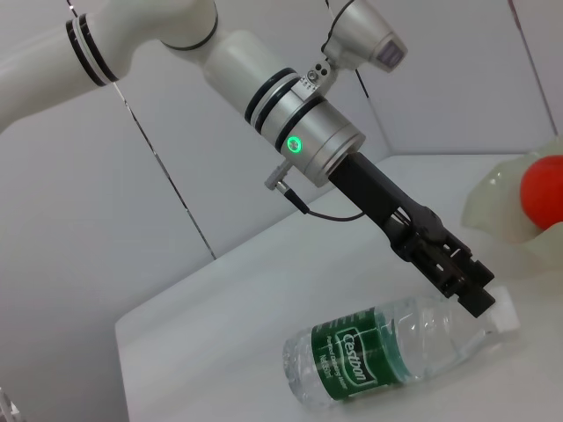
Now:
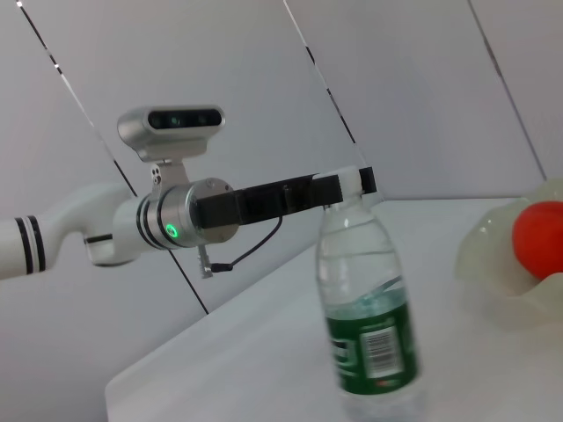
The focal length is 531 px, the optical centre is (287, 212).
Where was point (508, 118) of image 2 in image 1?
[523, 72]
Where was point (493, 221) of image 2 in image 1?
[502, 175]
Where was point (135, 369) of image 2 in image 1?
[145, 308]
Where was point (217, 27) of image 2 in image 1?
out of view
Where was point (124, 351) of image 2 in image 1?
[134, 291]
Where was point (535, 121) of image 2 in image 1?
[550, 76]
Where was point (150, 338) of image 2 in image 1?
[159, 280]
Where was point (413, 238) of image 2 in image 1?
[421, 191]
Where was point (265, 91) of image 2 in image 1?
[278, 39]
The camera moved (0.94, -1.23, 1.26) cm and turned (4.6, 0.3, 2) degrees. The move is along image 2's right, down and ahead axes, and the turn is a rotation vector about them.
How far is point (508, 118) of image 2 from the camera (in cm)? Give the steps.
In image 1: (523, 72)
Lens distortion: small
Corrected for the turn = (523, 72) rotated by (-4.6, -0.3, -2) degrees = (511, 109)
Shift in y = 109 - 118 = -9 px, too small to triangulate
Depth by eye ≈ 66.5 cm
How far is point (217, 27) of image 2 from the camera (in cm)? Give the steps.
In image 1: out of view, so can't triangulate
Depth by eye ≈ 92.3 cm
